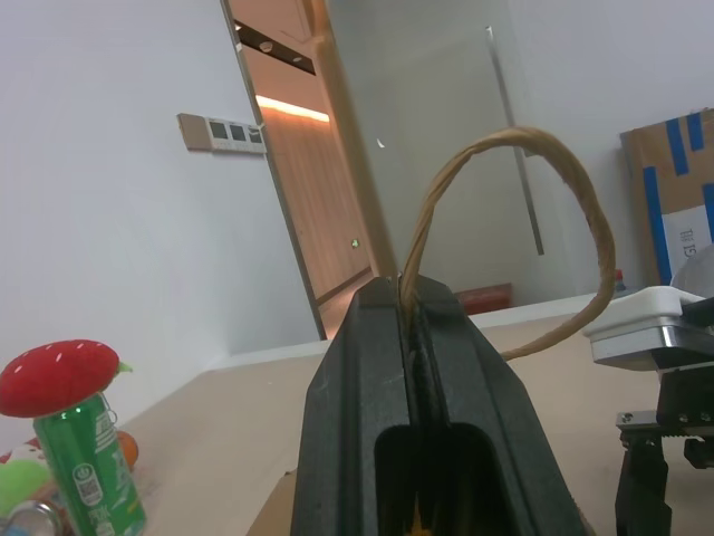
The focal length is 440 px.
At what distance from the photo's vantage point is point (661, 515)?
20.9cm

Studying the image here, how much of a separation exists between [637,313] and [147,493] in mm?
515

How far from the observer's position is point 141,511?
0.41 meters

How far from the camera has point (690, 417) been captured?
0.19 m

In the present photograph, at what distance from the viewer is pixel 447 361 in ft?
0.21

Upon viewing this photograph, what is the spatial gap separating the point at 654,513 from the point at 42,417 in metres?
0.45

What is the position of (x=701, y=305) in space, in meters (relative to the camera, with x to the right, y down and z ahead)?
(0.144, 0.014, 0.180)

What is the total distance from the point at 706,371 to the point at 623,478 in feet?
0.24

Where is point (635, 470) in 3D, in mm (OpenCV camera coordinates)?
(140, 100, 215)

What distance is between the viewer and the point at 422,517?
6.6cm

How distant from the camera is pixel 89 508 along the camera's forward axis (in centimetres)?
37.9

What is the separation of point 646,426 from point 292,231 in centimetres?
129.5

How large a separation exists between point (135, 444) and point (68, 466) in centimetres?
17.1

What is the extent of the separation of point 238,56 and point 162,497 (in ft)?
4.17

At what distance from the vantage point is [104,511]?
15.05 inches

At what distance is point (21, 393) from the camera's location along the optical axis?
354mm

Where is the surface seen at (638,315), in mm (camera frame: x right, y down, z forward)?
(118, 19, 181)

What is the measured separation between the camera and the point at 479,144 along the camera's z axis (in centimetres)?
7.9
